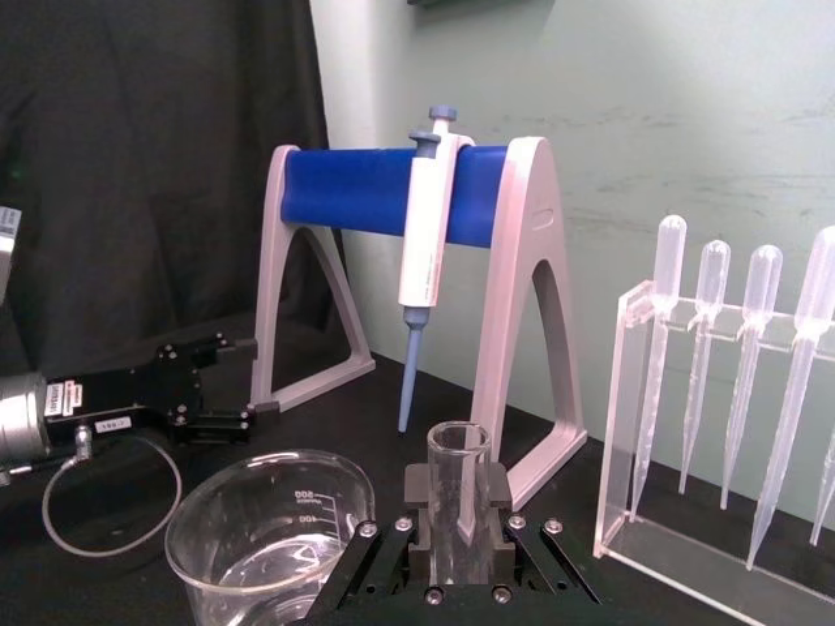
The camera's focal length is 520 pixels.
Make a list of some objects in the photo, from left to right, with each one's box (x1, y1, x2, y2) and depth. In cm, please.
- glass beaker: [166, 450, 374, 626]; 28.9 cm
- blue and white pipette stand: [250, 107, 587, 509]; 33.2 cm
- white and blue micropipette: [398, 106, 474, 433]; 34.7 cm
- clear acrylic rack: [594, 280, 835, 626]; 31.3 cm
- clear plastic transfer pipette: [630, 215, 686, 520]; 27.6 cm
- white and blue micropipette: [678, 240, 731, 493]; 27.4 cm
- white and blue micropipette: [720, 245, 783, 510]; 25.2 cm

